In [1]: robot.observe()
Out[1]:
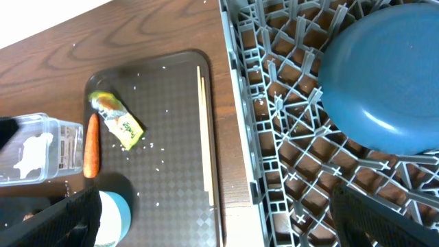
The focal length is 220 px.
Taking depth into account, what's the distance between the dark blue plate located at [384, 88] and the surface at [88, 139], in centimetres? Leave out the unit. 52.6
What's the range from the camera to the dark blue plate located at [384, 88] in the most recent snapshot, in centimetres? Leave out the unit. 26.1
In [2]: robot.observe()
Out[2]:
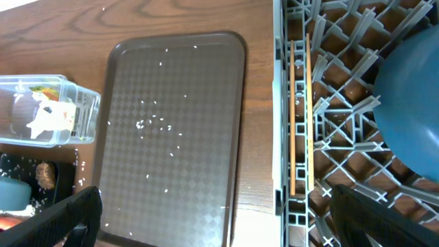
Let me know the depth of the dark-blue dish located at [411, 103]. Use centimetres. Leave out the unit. 23.3
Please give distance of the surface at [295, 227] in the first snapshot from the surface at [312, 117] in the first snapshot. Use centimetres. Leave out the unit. 17.8
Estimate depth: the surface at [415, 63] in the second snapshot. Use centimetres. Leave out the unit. 23.8
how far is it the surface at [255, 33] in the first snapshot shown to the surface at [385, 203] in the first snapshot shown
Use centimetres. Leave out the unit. 34.0
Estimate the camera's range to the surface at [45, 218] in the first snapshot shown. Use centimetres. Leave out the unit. 6.7
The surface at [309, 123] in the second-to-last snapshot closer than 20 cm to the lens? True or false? False
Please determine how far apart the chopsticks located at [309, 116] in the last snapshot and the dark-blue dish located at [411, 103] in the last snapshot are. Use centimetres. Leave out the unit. 11.8
